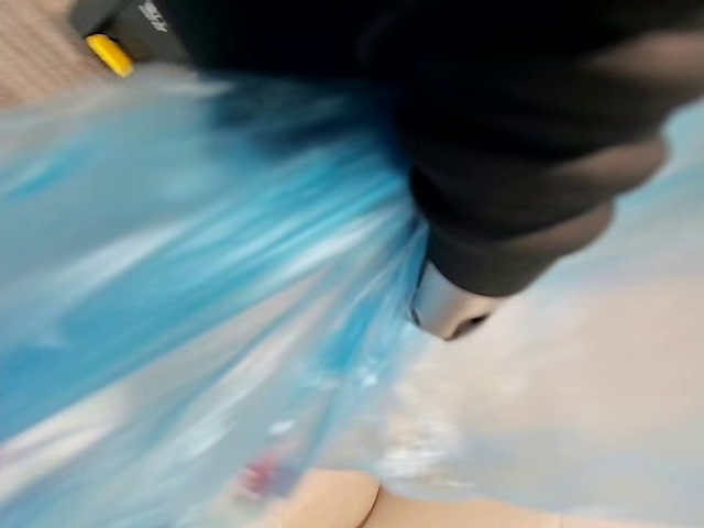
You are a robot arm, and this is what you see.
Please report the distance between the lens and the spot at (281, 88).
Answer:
8.6 centimetres.
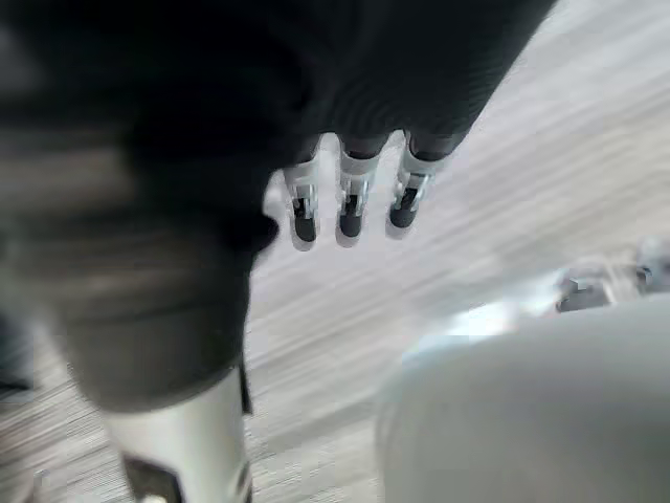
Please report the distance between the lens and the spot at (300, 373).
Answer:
56.0 centimetres.
